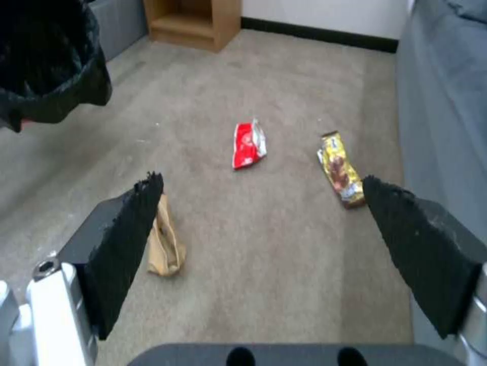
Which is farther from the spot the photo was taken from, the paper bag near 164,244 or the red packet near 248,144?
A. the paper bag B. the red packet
B. the red packet
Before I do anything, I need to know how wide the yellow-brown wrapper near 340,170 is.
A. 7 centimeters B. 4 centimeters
A. 7 centimeters
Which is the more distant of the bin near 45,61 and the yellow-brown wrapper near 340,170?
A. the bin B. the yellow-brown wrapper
B. the yellow-brown wrapper
